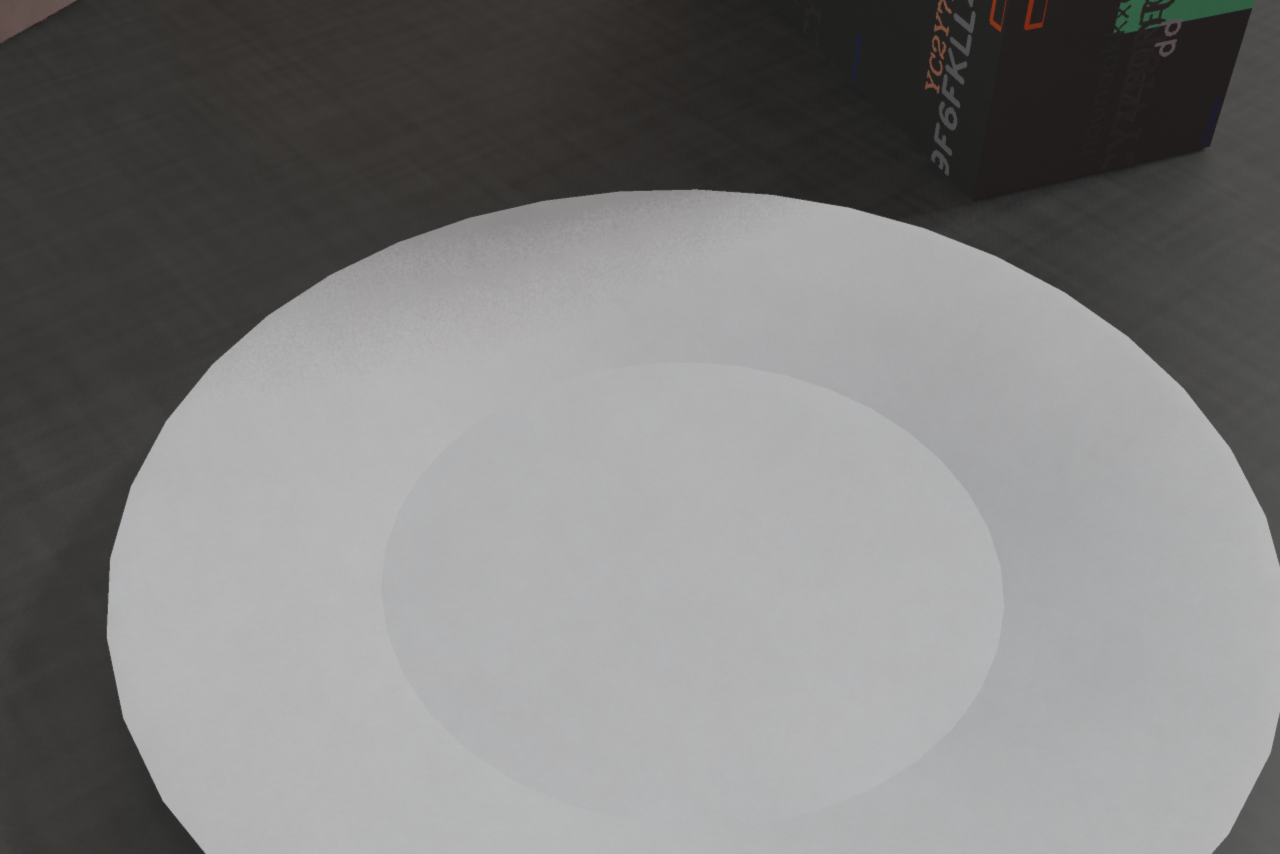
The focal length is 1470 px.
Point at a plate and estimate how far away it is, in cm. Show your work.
Pixel: (694, 555)
Endpoints: (121, 522), (1267, 522)
Apparent span = 1267 - 121 = 1146 px
Real span ≈ 16.3 cm
Depth = focal length * real span / apparent span = 1470 * 16.3 / 1146 = 20.9 cm
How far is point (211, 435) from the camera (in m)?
0.224
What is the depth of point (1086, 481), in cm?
22.4
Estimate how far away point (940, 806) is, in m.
0.184
